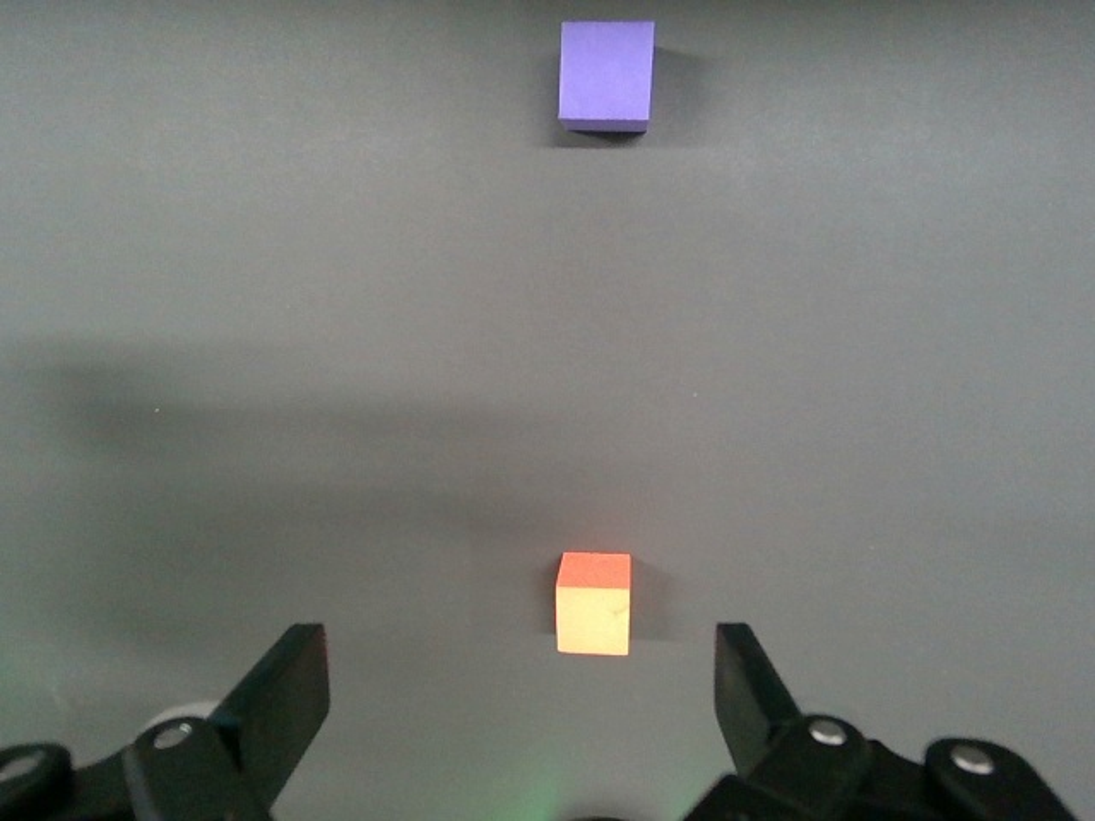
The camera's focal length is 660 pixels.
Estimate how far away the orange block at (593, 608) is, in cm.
55.5
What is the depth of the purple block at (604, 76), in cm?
43.5
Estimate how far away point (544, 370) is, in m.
0.555
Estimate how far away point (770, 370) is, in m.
0.532
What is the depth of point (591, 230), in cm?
52.0
